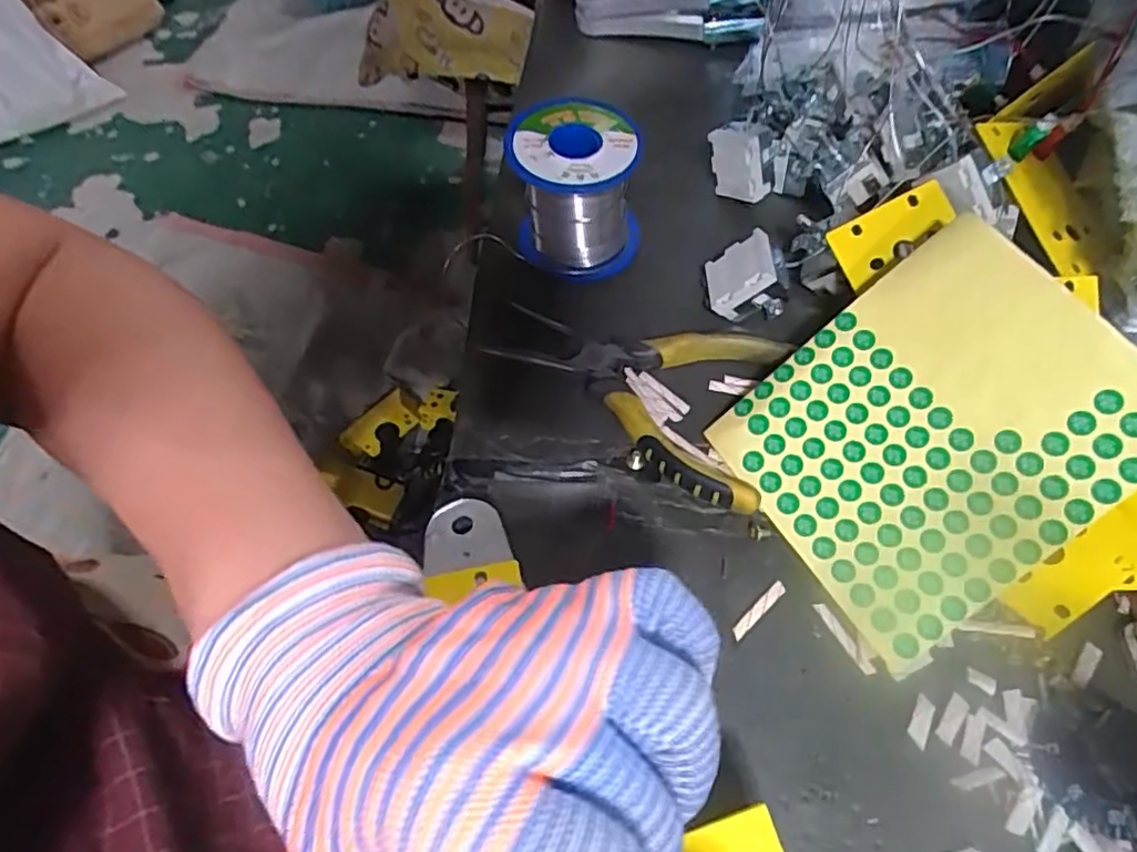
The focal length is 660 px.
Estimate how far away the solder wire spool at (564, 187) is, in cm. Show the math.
Edges: (572, 97), (572, 275)
True size ~ 9.4 cm
Apparent size = 275 - 97 = 178 px
Distance = focal length * true size / apparent size = 660 * 9.4 / 178 = 34.9 cm
